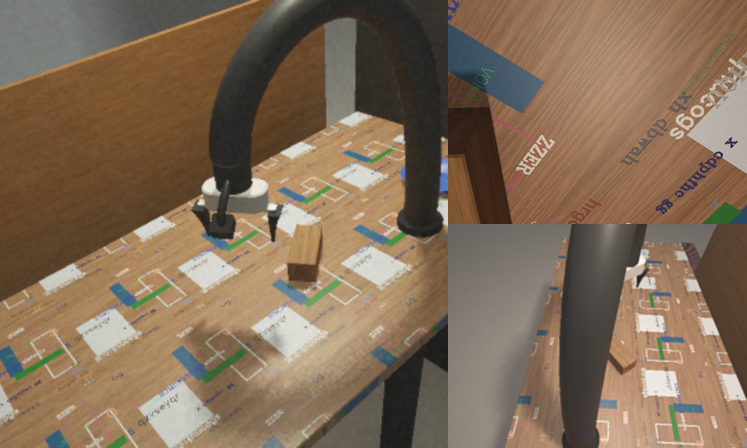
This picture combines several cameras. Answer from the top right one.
The block near (457,170): still ahead of the fingertips after they advance 2 inches in the direction they face? yes
Checking alignment with the block near (457,170): does the arm go left or right? left
